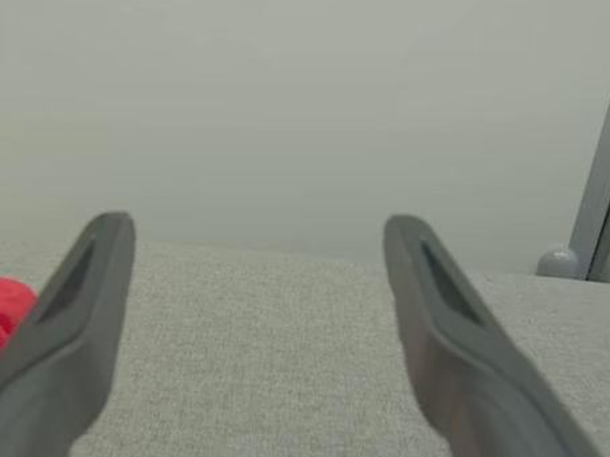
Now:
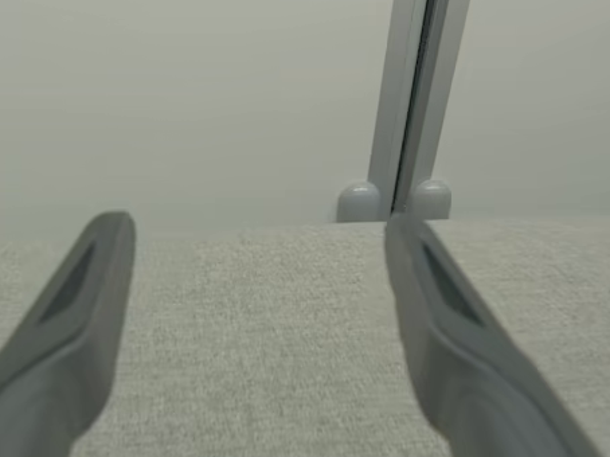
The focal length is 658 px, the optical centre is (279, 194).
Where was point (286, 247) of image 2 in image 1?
[526, 288]
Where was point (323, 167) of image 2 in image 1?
[528, 230]
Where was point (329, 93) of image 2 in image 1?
[544, 169]
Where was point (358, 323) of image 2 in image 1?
[583, 344]
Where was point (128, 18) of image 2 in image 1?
[387, 95]
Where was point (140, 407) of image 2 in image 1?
hidden
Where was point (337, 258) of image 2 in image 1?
[565, 301]
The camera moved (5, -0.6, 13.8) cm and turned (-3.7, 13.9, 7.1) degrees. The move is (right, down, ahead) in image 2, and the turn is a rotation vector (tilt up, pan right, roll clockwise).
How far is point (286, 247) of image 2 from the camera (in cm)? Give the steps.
Same point in image 1: (526, 288)
Lens distortion: small
With the camera's turn undone = (526, 288) rotated by (3.7, -13.9, -7.1) degrees = (362, 221)
Parallax in x = 362 - 286 = 76 px
Pixels from centre = 362 - 279 = 83 px
Depth = (focal length * move right - pixels from centre * move ahead) / parallax = (658 * 5 - 83 * 13.8) / 76 = (3290 - 1145.4) / 76 = 2144.6 / 76 = 28.2 cm
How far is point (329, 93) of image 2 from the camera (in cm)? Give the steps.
Same point in image 1: (544, 169)
Lens distortion: small
With the camera's turn undone = (544, 169) rotated by (3.7, -13.9, -7.1) degrees = (366, 108)
Parallax in x = 366 - 329 = 37 px
Pixels from centre = 366 - 279 = 87 px
Depth = (focal length * move right - pixels from centre * move ahead) / parallax = (658 * 5 - 87 * 13.8) / 37 = (3290 - 1200.6) / 37 = 2089.4 / 37 = 56.5 cm
